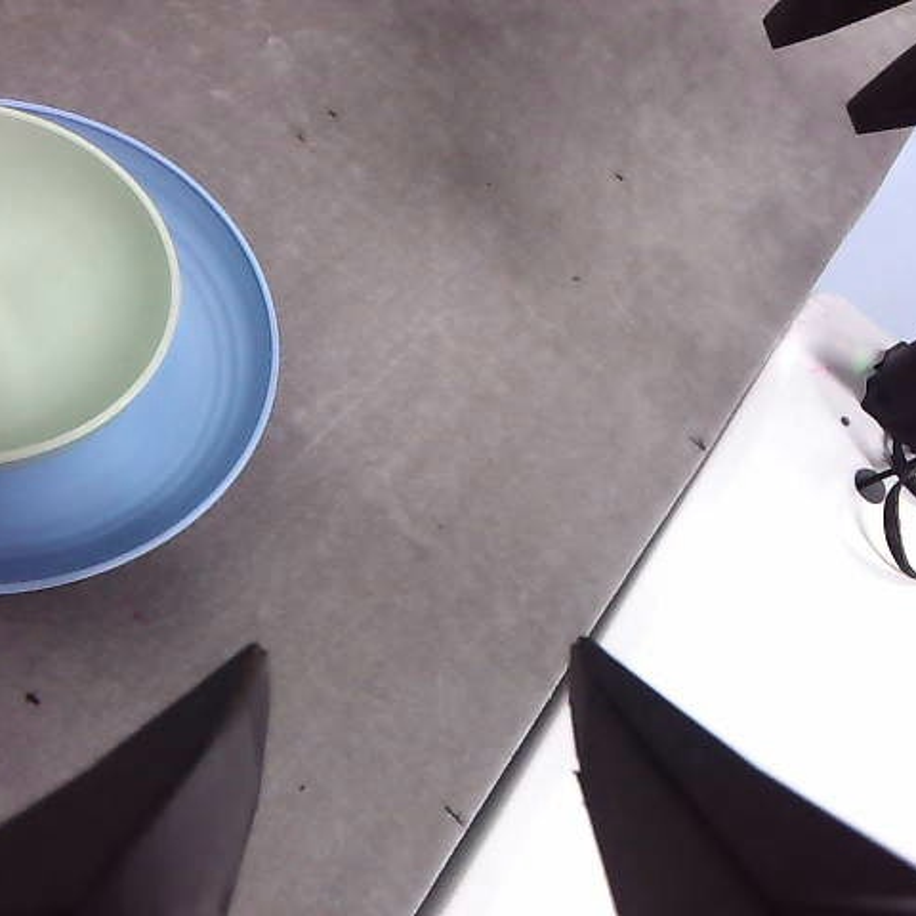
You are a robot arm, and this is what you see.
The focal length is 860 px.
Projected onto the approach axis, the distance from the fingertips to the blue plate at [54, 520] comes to sixteen centimetres.
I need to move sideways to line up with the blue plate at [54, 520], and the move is twelve centimetres left.
